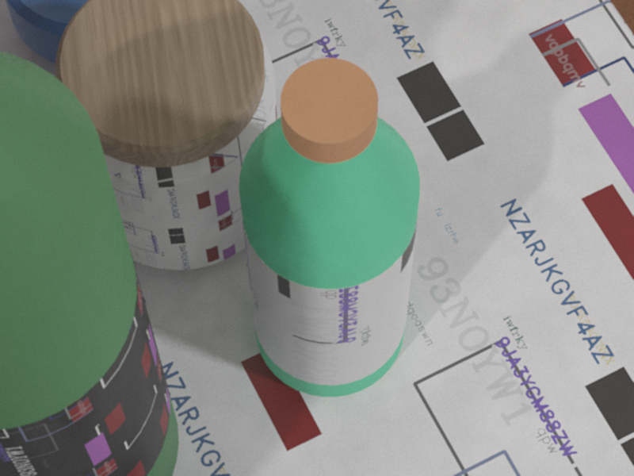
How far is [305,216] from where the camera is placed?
529 mm

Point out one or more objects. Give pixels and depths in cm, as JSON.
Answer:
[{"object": "bottle", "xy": [330, 232], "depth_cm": 53.1}]

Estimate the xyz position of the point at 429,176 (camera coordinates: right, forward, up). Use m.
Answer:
(0.048, 0.702, 0.026)

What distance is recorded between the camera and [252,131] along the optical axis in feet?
2.007

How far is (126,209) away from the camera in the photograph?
0.633 metres

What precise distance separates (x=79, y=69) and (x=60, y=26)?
0.324 feet

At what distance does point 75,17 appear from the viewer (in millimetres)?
612

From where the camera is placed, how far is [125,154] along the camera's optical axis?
595 mm

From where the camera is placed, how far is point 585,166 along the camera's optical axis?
70.3 centimetres

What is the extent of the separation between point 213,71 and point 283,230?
92mm

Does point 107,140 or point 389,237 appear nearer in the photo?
point 389,237

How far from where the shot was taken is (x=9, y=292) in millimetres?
422

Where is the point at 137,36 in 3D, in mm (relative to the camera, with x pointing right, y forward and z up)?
(-67, 608, 75)

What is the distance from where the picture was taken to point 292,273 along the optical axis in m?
0.552

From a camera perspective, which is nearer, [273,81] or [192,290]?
[273,81]

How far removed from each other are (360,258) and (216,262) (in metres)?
0.156

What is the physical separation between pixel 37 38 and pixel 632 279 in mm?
274

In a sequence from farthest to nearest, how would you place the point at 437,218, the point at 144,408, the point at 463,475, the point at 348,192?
the point at 437,218 → the point at 463,475 → the point at 144,408 → the point at 348,192
